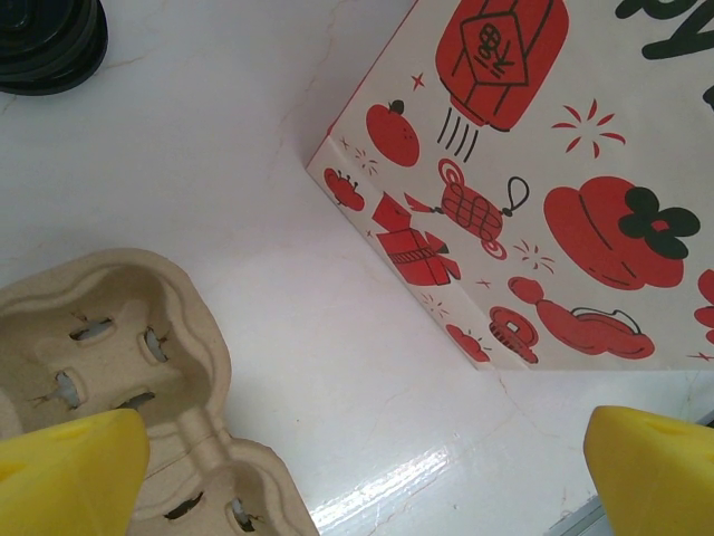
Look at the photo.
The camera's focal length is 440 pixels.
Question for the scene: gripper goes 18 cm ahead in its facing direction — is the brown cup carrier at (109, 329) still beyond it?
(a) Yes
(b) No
(b) No
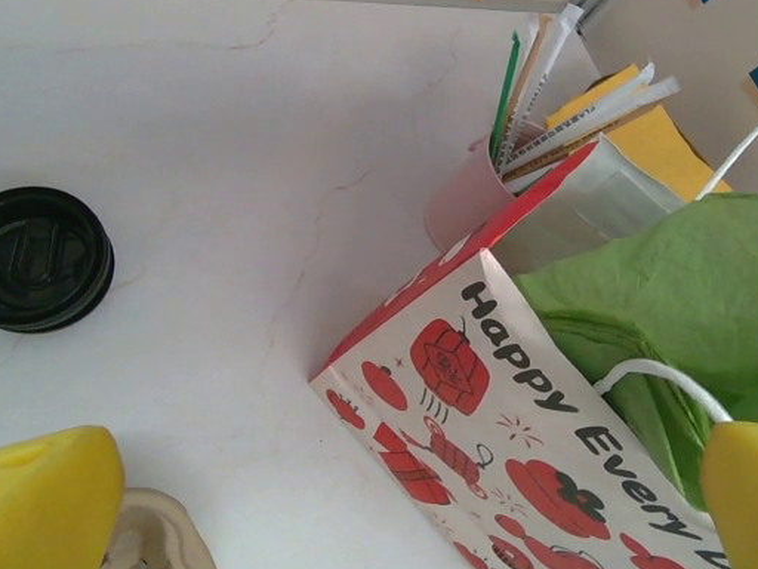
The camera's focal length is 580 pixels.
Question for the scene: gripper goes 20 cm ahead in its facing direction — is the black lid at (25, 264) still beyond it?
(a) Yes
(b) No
(a) Yes
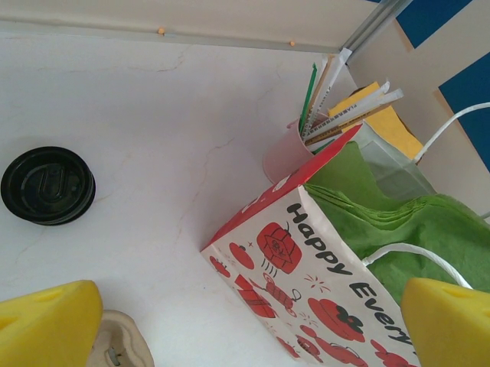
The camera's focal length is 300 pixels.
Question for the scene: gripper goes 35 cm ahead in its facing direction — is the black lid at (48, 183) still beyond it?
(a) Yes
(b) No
(b) No
